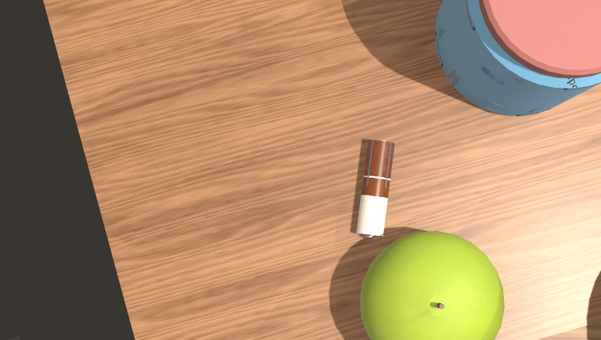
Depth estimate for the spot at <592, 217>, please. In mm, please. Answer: 714 mm.
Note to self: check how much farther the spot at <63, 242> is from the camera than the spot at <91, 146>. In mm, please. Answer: 724 mm.
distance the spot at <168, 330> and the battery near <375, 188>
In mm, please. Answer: 133 mm.
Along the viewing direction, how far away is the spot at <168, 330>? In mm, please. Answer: 707 mm.
